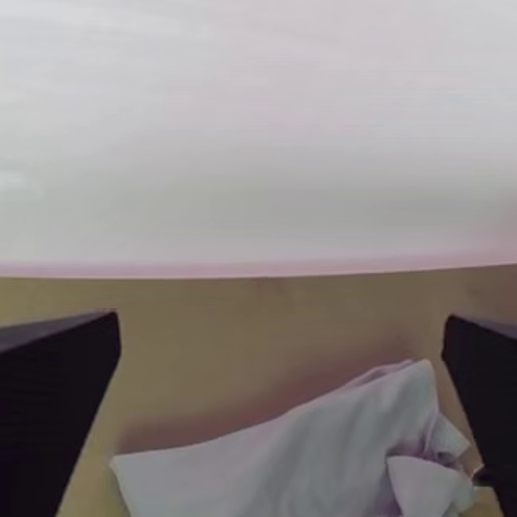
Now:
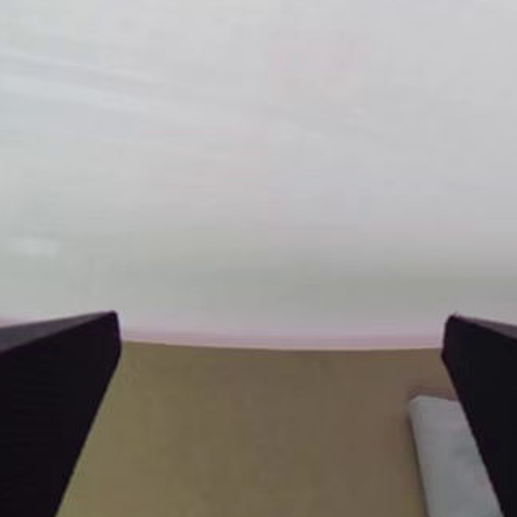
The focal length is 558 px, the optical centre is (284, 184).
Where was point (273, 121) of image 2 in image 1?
[218, 24]
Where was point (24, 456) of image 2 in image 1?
on the gripper
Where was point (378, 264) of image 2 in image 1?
[343, 183]
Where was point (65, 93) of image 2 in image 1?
out of view
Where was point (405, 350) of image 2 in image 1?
[370, 274]
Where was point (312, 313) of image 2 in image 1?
[273, 239]
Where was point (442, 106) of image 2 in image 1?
[412, 7]
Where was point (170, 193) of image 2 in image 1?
[105, 112]
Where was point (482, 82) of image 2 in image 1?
out of view
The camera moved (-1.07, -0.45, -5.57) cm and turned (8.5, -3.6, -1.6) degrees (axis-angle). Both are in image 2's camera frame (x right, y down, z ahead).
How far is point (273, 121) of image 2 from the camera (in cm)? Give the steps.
Same point in image 1: (218, 24)
Lens distortion: too large to triangulate
Depth by eye ≈ 43.4 cm
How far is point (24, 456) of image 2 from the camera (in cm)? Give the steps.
Same point in image 1: it moves with the camera, so can't triangulate
Depth by eye ≈ 6.7 cm
